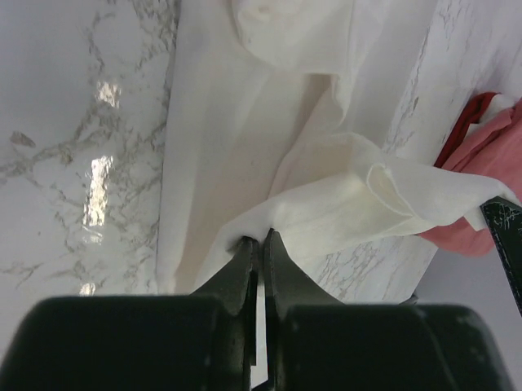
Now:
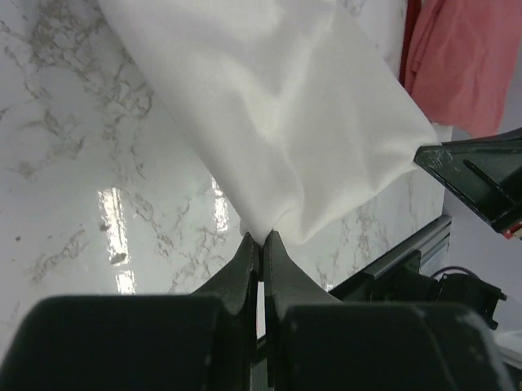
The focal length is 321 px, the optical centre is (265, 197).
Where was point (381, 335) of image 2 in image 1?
on the gripper
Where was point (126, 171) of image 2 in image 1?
hidden
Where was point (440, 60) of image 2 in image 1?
hidden
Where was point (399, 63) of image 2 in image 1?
hidden
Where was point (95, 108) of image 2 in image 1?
[124, 254]
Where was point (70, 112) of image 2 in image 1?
[100, 259]
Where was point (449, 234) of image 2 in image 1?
hidden
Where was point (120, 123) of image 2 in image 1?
[144, 263]
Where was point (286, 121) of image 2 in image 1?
hidden
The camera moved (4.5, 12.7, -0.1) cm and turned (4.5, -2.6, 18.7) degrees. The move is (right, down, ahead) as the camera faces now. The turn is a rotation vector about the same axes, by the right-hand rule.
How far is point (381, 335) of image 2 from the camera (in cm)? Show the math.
In image 1: it moves with the camera, so can't triangulate
Estimated depth ≈ 3.1 cm
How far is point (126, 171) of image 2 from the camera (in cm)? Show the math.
In image 1: hidden, so can't triangulate
Estimated depth ≈ 21.2 cm
